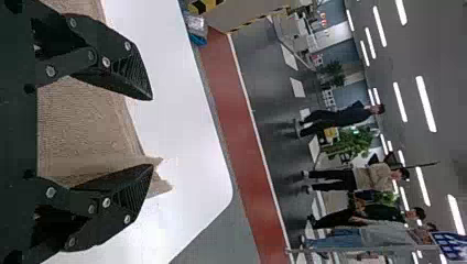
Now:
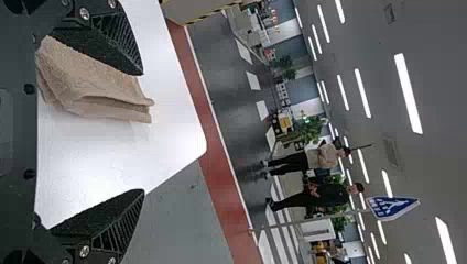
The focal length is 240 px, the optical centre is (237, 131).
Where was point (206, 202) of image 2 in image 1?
[241, 219]
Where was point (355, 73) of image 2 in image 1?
[416, 80]
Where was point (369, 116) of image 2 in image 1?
[433, 129]
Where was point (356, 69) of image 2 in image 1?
[418, 77]
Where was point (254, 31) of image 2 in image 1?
[301, 36]
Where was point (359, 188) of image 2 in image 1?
[419, 215]
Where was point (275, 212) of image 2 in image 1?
[316, 231]
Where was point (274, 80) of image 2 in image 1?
[321, 87]
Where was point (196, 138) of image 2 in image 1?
[217, 183]
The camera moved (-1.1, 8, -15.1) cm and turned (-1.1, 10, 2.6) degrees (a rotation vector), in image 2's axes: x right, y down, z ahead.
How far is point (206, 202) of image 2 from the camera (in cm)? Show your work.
Same point in image 1: (241, 219)
Lens distortion: small
Without the rotation = (241, 219) rotated by (1.1, -10, -2.6) degrees = (203, 215)
Disparity in y = 215 - 202 = 13 px
Pixels from centre = 215 - 131 = 84 px
Depth = (focal length * move down - pixels from centre * move ahead) / disparity = (240 * 8 - 84 * (-15.1)) / 13 = (1920 - (-1268.4)) / 13 = 3188.4 / 13 = 245.3 cm
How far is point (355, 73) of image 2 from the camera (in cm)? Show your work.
Same point in image 1: (416, 80)
Lens distortion: small
Without the rotation = (416, 80) rotated by (1.1, -10, -2.6) degrees = (356, 74)
Disparity in x = 356 - 355 = 1 px, too small to triangulate
Depth by eye: about 627.9 cm
